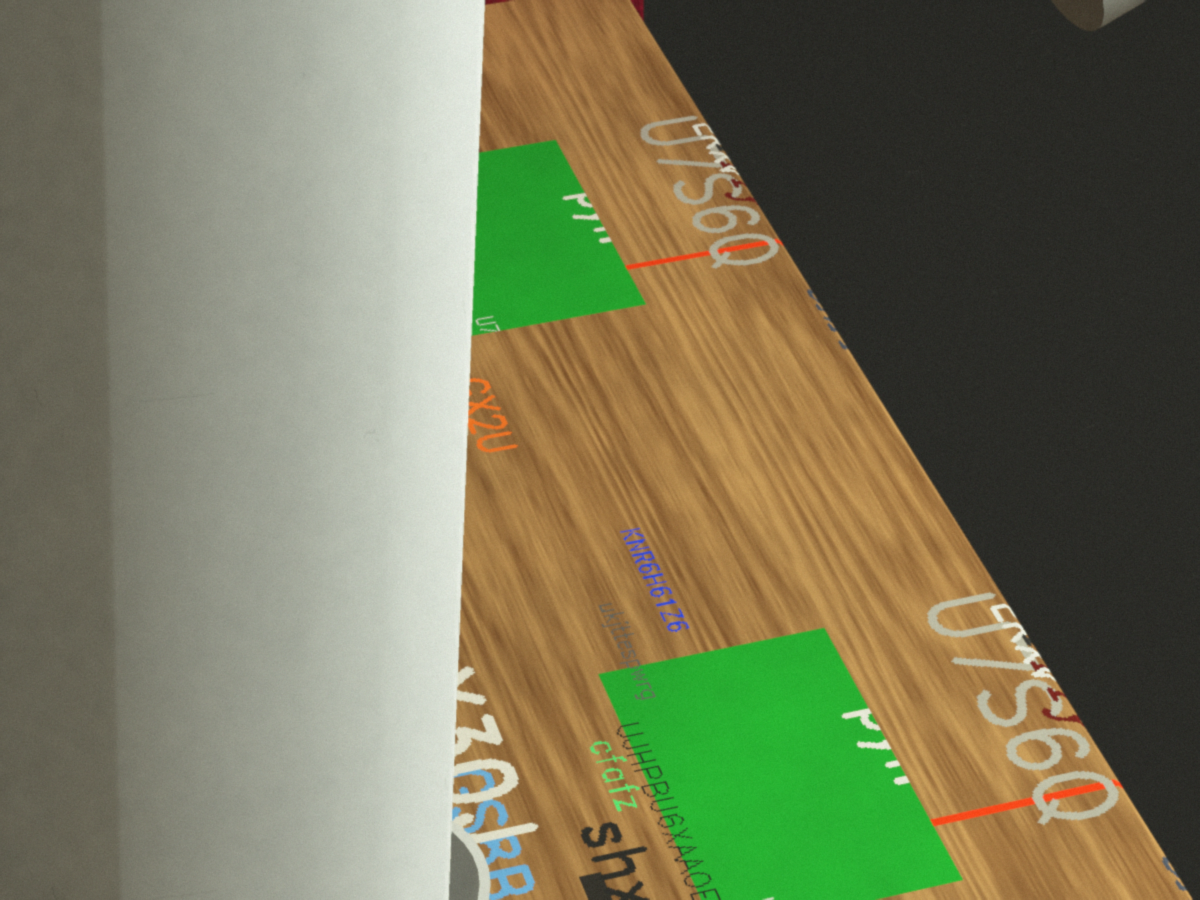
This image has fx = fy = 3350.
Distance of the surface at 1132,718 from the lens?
98.9 in
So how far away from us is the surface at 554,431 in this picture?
48.4 in
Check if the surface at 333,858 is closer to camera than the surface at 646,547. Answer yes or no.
yes
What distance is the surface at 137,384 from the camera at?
15.5 in
